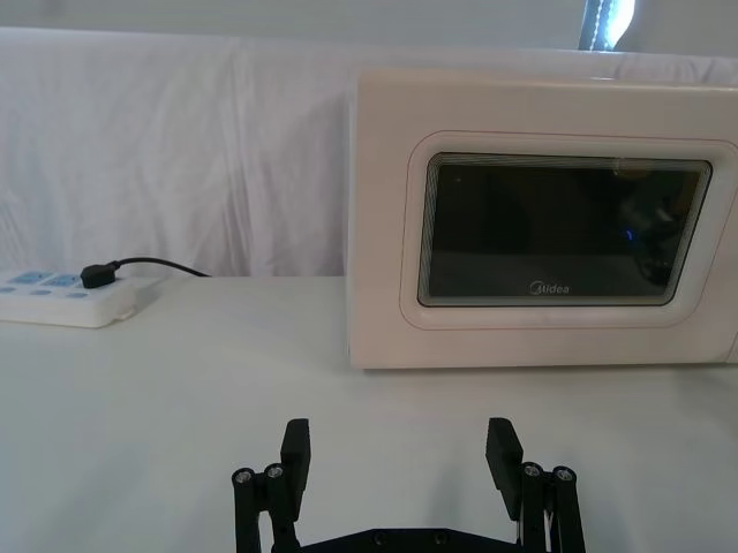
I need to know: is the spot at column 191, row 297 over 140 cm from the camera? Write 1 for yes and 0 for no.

0

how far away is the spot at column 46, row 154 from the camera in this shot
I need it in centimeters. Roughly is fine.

~60 cm.

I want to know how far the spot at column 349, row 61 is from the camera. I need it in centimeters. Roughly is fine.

~60 cm.

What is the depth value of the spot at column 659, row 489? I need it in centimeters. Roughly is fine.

~29 cm.

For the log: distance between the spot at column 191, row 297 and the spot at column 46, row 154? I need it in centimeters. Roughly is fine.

~29 cm.

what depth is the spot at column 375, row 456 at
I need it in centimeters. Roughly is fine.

~31 cm.

